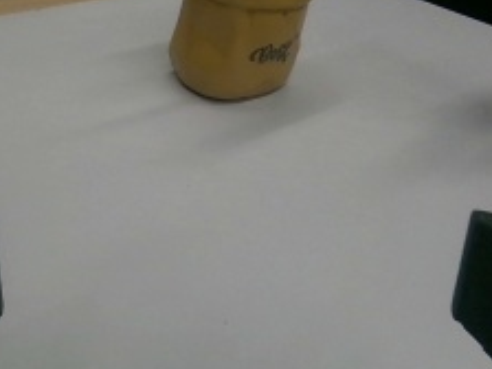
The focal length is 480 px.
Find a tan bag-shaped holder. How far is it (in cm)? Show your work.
Position in the image: (233, 47)
Endpoints: (182, 6), (299, 35)
Span in the image = √((299 - 182)² + (35 - 6)²) = 121 px
Physical span ≈ 7.4 cm
Distance from the camera = focal length · physical span / span in the image = 480 · 7.4 / 121 = 29.4 cm
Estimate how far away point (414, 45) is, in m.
0.415
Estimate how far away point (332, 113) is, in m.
0.309
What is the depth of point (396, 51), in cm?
40.0
